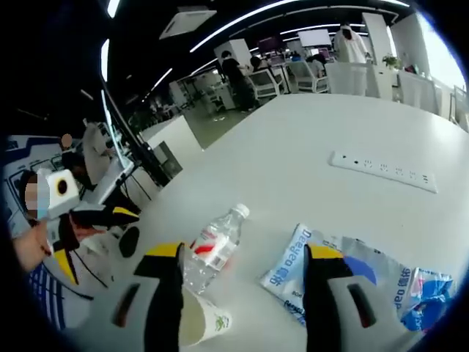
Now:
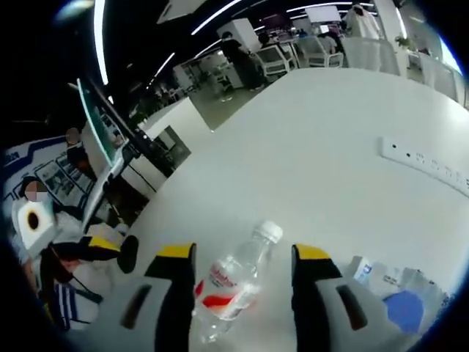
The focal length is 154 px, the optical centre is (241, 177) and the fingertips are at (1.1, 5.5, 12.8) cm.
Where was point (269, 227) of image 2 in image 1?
[240, 206]
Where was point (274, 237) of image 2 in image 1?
[244, 213]
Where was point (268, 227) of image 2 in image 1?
[239, 206]
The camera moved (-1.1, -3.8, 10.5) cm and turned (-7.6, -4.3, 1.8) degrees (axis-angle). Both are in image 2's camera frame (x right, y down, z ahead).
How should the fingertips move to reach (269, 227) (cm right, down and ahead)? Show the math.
Match in image 1: (240, 206)
Lens distortion: small
Corrected for the turn = (240, 206) rotated by (7.6, 4.3, -1.8) degrees = (252, 185)
Parallax in y = 185 - 227 = -42 px
Pixels from centre = 185 - 177 = 8 px
Depth = (focal length · move down - pixels from centre · move ahead) / parallax = (154 · (-3.8) - 8 · 10.5) / (-42) = (-585.2 - 84) / (-42) = -669.2 / (-42) = 15.9 cm
Right of the camera ≈ 3.0 cm
Down from the camera ≈ 5.4 cm
Offset = (right, down, depth) - fingertips = (3.0, 5.4, 15.9) - (1.1, 5.5, 12.8) = (1.9, -0.1, 3.1) cm
Would the fingertips close on that exact spot? no
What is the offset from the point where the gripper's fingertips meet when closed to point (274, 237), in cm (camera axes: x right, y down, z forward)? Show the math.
Match in image 1: (244, 213)
Lens distortion: too large to triangulate
Depth by eye ≈ 15.2 cm
Right of the camera ≈ 3.5 cm
Down from the camera ≈ 6.3 cm
Offset = (right, down, depth) - fingertips = (3.5, 6.3, 15.2) - (1.1, 5.5, 12.8) = (2.4, 0.8, 2.4) cm
Would the fingertips close on that exact spot? no
